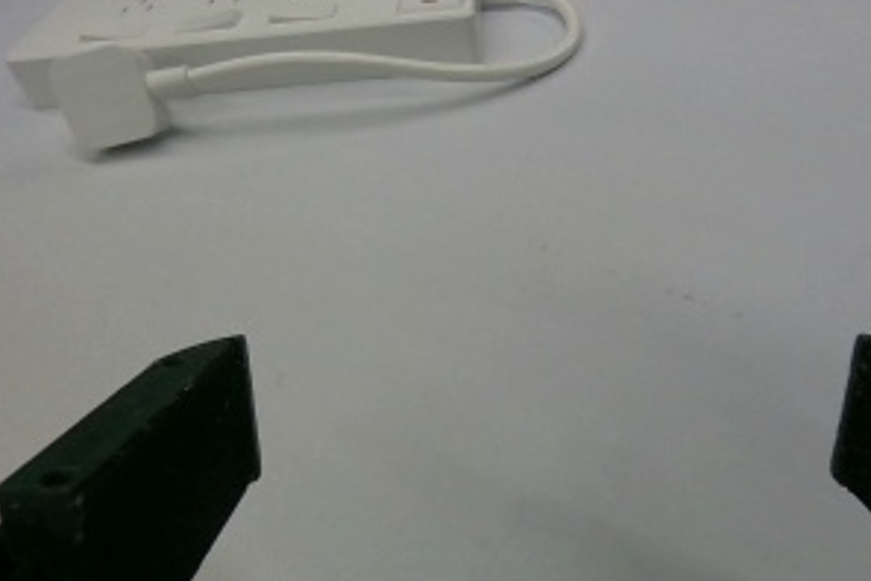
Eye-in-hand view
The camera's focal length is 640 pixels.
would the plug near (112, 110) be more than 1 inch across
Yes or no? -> yes
